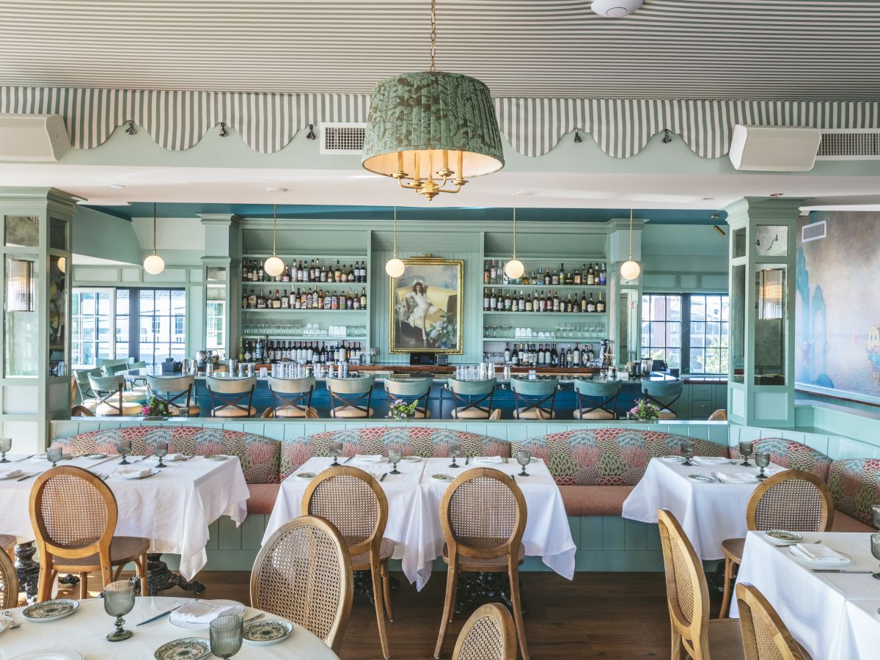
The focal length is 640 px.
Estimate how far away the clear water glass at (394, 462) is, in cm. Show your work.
Endpoints: (394, 448), (394, 474)
Physical size: about 16.4 cm
Size in the image = 474 - 448 = 26 px
Distance = focal length * physical size / size in the image = 640 * 16.4 / 26 = 403.7 cm
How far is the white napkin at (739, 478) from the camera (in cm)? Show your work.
Endpoints: (715, 477), (757, 479)
Physical size: about 25.2 cm
Size in the image = sqrt((757 - 715)^2 + (479 - 477)^2) = 42 px
Distance = focal length * physical size / size in the image = 640 * 25.2 / 42 = 384.0 cm
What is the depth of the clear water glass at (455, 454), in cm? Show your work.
Endpoints: (455, 443), (454, 468)
Physical size: about 16.0 cm
Size in the image = sqrt((455 - 454)^2 + (468 - 443)^2) = 25 px
Distance = focal length * physical size / size in the image = 640 * 16.0 / 25 = 409.6 cm
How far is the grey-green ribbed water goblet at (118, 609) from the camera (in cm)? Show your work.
Endpoints: (118, 580), (123, 640)
Physical size: about 17.0 cm
Size in the image = sqrt((123 - 118)^2 + (640 - 580)^2) = 60 px
Distance = focal length * physical size / size in the image = 640 * 17.0 / 60 = 181.3 cm
